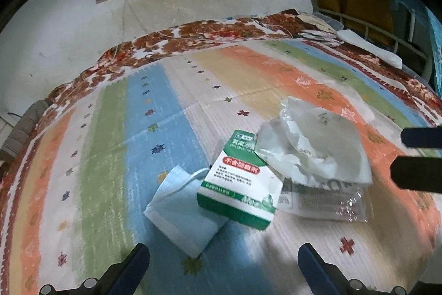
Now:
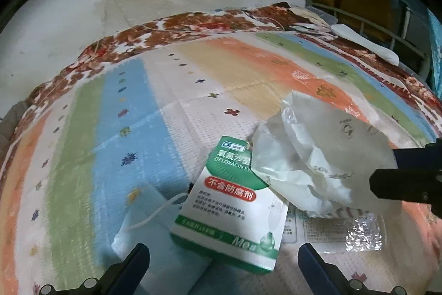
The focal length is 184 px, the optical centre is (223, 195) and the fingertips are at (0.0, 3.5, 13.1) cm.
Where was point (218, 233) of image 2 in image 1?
[231, 193]
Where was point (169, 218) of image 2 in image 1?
[193, 189]
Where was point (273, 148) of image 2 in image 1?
[272, 137]
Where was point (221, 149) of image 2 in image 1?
[234, 138]
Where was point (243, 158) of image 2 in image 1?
[251, 145]
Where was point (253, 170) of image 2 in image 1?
[256, 152]
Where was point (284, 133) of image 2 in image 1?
[281, 127]
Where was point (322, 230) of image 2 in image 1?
[313, 201]
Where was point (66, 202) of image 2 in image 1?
[99, 183]
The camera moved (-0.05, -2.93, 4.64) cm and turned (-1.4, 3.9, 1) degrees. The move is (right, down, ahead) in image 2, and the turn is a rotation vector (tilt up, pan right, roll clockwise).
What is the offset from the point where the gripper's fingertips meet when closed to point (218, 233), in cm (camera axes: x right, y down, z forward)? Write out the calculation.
In image 1: (231, 193)
Lens distortion: small
Corrected for the turn = (231, 193) rotated by (1.4, -3.9, -1) degrees = (218, 188)
Parallax in y = 188 − 233 = -45 px
Pixels from centre = 188 − 195 = -7 px
Depth = (focal length × move down − pixels from centre × move ahead) ÷ parallax = (184 × (-2.93) − (-7) × 4.64) ÷ (-45) = (-539.12 − (-32.48)) ÷ (-45) = -506.64 ÷ (-45) = 11.3 cm
Right of the camera = (x − centre x) × depth ÷ focal length = (218 − 223) × 11.3 ÷ 184 = -0.3 cm
Down from the camera = (y − centre y) × depth ÷ focal length = (233 − 195) × 11.3 ÷ 184 = 2.3 cm
From the fingertips = (right, down, depth) − fingertips = (-0.3, 2.3, 11.3) − (0.0, 3.5, 13.1) = (-0.3, -1.2, -1.8) cm
Between the fingers? maybe
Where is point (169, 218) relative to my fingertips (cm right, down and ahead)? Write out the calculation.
In image 1: (193, 189)
Lens distortion: small
Corrected for the turn = (193, 189) rotated by (1.4, -3.9, -1) degrees = (180, 185)
Parallax in y = 185 − 218 = -33 px
Pixels from centre = 185 − 195 = -10 px
Depth = (focal length × move down − pixels from centre × move ahead) ÷ parallax = (184 × (-2.93) − (-10) × 4.64) ÷ (-33) = (-539.12 − (-46.4)) ÷ (-33) = -492.72 ÷ (-33) = 14.9 cm
Right of the camera ≈ -4.6 cm
Down from the camera ≈ 2.0 cm
From the fingertips = (right, down, depth) − fingertips = (-4.6, 2.0, 14.9) − (0.0, 3.5, 13.1) = (-4.6, -1.5, 1.8) cm
Between the fingers? no
